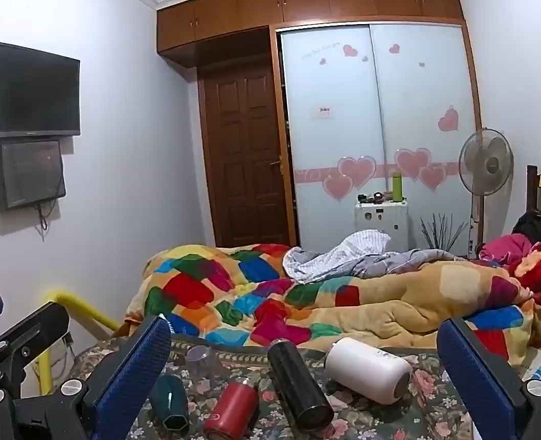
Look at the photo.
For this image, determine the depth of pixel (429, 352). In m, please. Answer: 0.56 m
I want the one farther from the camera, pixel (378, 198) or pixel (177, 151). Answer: pixel (177, 151)
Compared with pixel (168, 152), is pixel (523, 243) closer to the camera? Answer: yep
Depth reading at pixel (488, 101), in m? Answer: 1.74 m
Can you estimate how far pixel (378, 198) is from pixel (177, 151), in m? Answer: 1.78 m
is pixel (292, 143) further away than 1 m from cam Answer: yep
